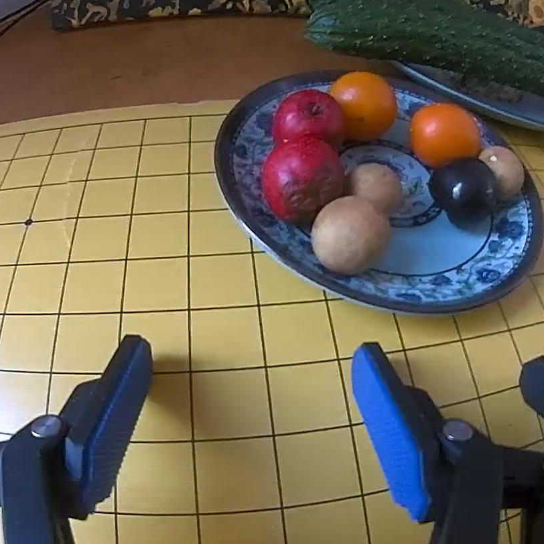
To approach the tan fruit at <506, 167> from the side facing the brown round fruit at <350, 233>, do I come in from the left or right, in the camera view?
left
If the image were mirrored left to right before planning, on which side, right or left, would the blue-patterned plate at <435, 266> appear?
left
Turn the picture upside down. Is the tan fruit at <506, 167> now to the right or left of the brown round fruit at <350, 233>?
left
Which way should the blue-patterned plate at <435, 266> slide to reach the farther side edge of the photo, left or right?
left
